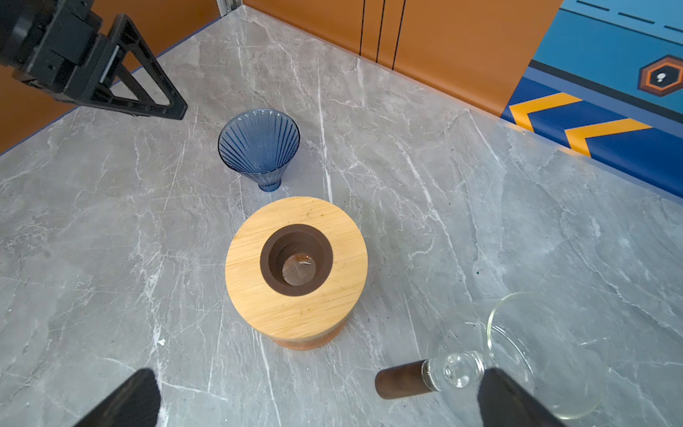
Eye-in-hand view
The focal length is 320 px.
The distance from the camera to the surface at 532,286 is 36.8 cm.
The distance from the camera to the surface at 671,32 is 36.0 cm.
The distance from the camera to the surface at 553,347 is 33.7 cm.
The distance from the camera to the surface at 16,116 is 46.9 cm.
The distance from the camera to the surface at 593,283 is 37.3 cm.
